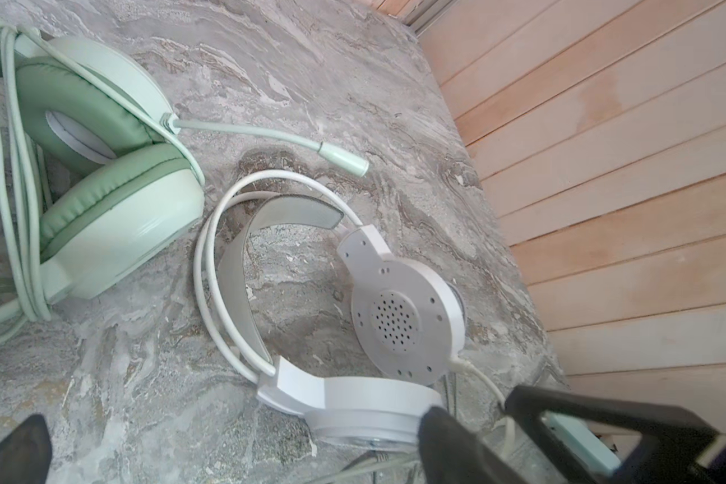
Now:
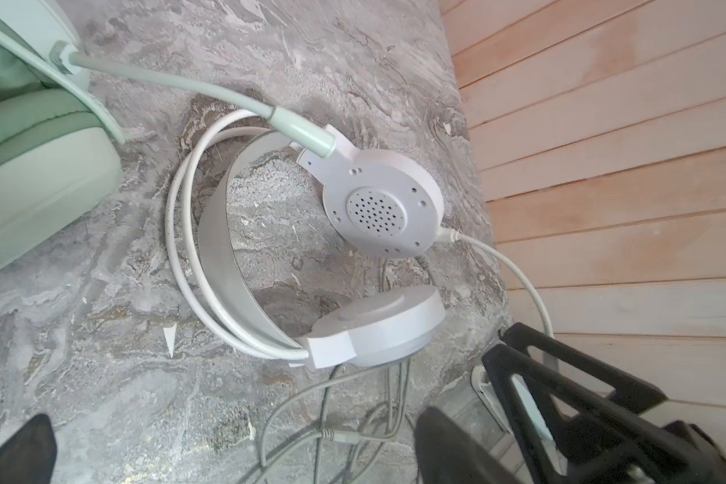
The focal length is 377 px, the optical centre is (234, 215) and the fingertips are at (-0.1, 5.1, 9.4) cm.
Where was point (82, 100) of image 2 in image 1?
[180, 150]
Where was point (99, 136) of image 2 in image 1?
[190, 175]
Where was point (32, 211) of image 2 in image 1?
[145, 229]
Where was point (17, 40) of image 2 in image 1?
[143, 112]
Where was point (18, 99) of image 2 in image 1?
[145, 149]
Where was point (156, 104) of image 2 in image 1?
[213, 165]
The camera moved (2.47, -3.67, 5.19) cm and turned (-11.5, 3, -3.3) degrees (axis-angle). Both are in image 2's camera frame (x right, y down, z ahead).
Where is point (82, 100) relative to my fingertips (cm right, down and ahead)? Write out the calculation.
Match in image 1: (180, 150)
Lens distortion: small
Corrected for the turn = (180, 150) rotated by (11.5, -3, 3.3) degrees = (162, 63)
Shift in x = 162 − 82 = 80 px
Pixels from centre = 162 − 234 = -72 px
Depth = (focal length × move right − pixels from centre × move ahead) ÷ shift = (377 × 2.47 − (-72) × 5.19) ÷ 80 = (931.19 − (-373.68)) ÷ 80 = 1304.87 ÷ 80 = 16.3 cm
Right of the camera ≈ -6.5 cm
Down from the camera ≈ -4.6 cm
Offset = (right, down, depth) − fingertips = (-6.5, -4.6, 16.3) − (-0.1, 5.1, 9.4) = (-6.4, -9.7, 6.9) cm
Between the fingers? no
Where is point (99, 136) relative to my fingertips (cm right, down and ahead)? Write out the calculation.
Match in image 1: (190, 175)
Lens distortion: small
Corrected for the turn = (190, 175) rotated by (11.5, -3, 3.3) degrees = (172, 92)
Shift in x = 172 − 99 = 73 px
Pixels from centre = 172 − 234 = -62 px
Depth = (focal length × move right − pixels from centre × move ahead) ÷ shift = (377 × 2.47 − (-62) × 5.19) ÷ 73 = (931.19 − (-321.78)) ÷ 73 = 1252.97 ÷ 73 = 17.2 cm
Right of the camera ≈ -6.1 cm
Down from the camera ≈ -3.4 cm
Offset = (right, down, depth) − fingertips = (-6.1, -3.4, 17.2) − (-0.1, 5.1, 9.4) = (-6.0, -8.5, 7.8) cm
Between the fingers? no
